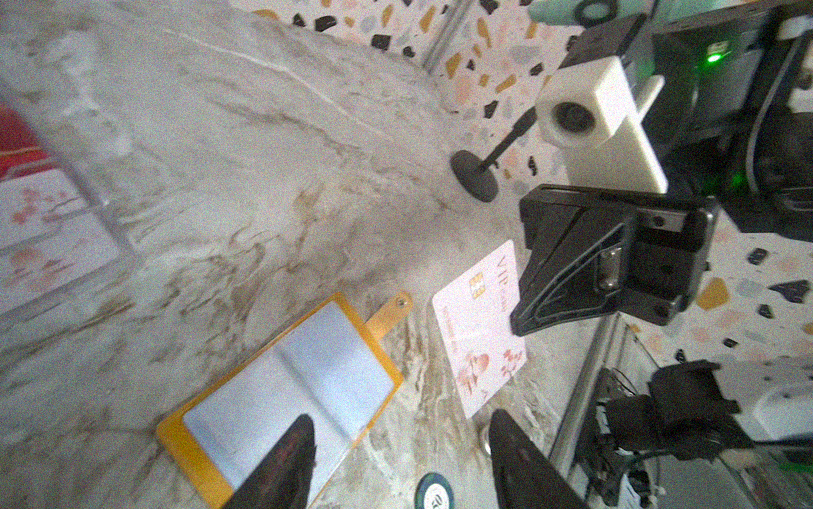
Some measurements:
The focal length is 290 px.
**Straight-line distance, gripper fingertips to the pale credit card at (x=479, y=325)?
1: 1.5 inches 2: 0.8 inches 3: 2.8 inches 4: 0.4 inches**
3

